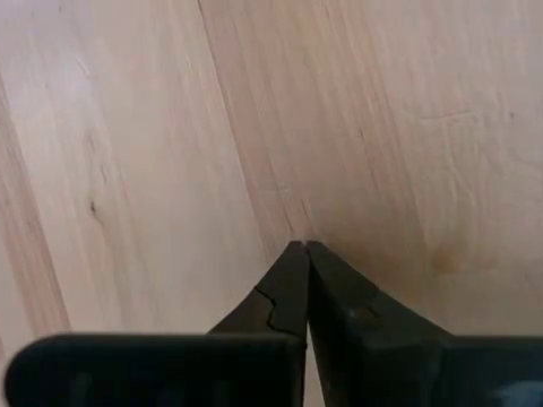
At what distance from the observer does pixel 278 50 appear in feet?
0.344

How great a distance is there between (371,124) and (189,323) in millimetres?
88

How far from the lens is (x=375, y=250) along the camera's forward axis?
4.01 inches

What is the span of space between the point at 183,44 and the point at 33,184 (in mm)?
85

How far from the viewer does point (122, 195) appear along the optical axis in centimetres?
13.0

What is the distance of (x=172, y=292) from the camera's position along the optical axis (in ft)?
0.418

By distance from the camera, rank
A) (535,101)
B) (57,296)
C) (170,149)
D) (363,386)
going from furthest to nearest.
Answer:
(57,296), (170,149), (535,101), (363,386)

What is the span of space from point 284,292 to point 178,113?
0.239ft

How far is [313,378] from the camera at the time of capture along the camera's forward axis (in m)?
0.112

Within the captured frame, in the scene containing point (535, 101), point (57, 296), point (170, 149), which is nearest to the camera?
point (535, 101)

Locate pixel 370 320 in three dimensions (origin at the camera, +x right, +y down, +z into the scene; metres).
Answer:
(0.017, 0.020, 0.063)

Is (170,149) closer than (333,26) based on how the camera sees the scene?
No

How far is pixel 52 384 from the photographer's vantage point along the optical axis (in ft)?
0.117

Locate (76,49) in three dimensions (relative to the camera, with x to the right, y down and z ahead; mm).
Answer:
(-69, -55, 130)

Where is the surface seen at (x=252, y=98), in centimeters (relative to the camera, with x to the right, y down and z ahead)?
(-0.5, -3.1, 10.9)

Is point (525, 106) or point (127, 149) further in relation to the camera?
point (127, 149)

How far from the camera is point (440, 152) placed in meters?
0.093

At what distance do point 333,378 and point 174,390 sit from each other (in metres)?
0.053

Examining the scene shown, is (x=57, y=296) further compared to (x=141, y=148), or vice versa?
(x=57, y=296)

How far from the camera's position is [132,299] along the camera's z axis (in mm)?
134

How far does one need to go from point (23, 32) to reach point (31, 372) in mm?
149

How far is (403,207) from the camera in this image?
9.8 cm

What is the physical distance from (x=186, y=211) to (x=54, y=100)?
69 mm
